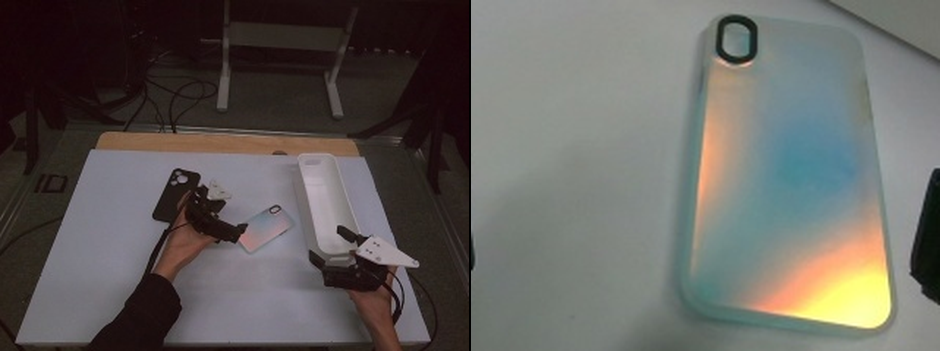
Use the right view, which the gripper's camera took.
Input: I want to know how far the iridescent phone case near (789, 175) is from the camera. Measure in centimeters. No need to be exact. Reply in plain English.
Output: Measured from the camera, the iridescent phone case near (789, 175) is 18 cm away.
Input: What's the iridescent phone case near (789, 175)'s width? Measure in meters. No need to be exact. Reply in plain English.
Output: To grasp the iridescent phone case near (789, 175), the gripper must open about 0.08 m.
